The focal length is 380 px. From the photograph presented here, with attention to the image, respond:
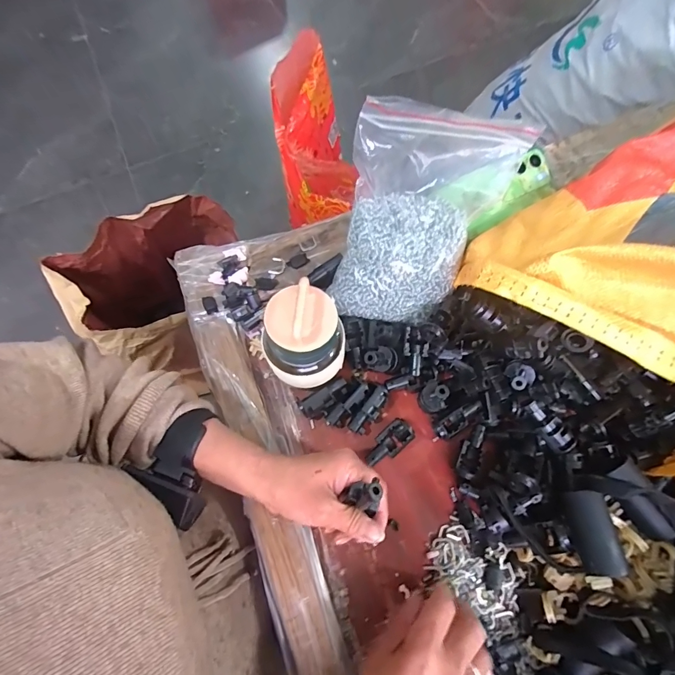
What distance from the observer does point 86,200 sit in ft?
4.796

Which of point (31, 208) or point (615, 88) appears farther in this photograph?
point (31, 208)

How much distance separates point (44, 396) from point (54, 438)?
3.2 centimetres

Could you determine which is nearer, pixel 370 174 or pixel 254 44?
pixel 370 174

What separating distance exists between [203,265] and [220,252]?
0.98 inches

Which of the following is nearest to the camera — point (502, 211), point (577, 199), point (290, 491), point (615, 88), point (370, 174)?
point (290, 491)

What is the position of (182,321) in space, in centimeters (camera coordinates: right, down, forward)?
(-25.6, -2.7, 63.4)

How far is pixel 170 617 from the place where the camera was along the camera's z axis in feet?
0.718

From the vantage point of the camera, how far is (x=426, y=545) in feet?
1.176

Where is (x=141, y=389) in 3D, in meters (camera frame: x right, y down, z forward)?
(-0.162, 0.043, 0.317)

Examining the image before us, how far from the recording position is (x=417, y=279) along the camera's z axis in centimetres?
35.7

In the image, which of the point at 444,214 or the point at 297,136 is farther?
the point at 297,136

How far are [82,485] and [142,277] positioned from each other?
0.710 metres

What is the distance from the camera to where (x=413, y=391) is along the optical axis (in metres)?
0.407

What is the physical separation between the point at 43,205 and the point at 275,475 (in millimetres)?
1647

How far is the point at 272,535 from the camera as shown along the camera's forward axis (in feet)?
1.150

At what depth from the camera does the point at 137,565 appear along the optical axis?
218 mm

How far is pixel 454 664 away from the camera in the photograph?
26.6 cm

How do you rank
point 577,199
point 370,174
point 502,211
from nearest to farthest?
point 370,174, point 577,199, point 502,211

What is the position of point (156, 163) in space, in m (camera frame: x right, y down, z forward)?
(-0.698, -0.669, 1.478)

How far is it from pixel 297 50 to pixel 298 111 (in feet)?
0.303

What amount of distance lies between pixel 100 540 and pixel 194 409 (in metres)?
0.123

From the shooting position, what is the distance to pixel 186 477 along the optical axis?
32.5cm
